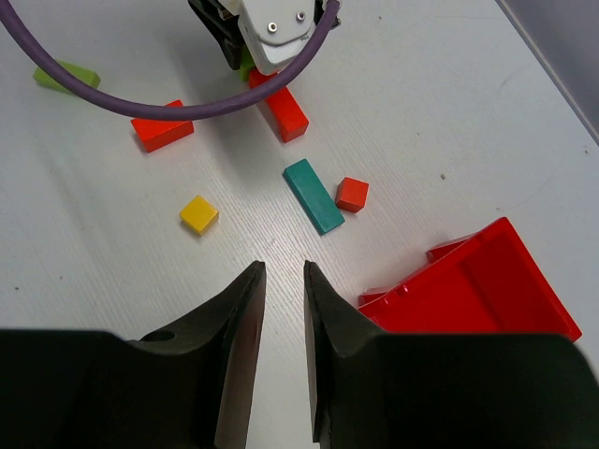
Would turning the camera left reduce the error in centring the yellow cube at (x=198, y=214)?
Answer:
yes
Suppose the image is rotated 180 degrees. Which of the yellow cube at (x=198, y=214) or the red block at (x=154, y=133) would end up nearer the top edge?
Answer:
the yellow cube
